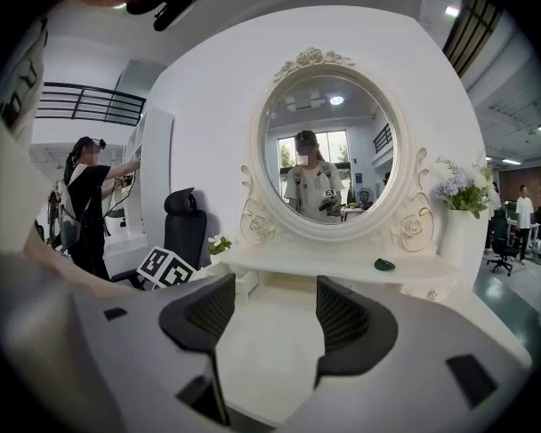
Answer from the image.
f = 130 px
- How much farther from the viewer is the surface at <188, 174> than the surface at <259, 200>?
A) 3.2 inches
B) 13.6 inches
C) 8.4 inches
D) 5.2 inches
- B
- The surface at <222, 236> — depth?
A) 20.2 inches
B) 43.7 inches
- A
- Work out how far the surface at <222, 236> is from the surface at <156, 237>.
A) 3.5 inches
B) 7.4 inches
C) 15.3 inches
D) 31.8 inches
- D
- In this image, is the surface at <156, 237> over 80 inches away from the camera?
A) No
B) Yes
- A
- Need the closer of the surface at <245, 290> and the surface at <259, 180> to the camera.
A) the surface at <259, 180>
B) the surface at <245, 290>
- B
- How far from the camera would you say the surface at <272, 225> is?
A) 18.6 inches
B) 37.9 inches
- A
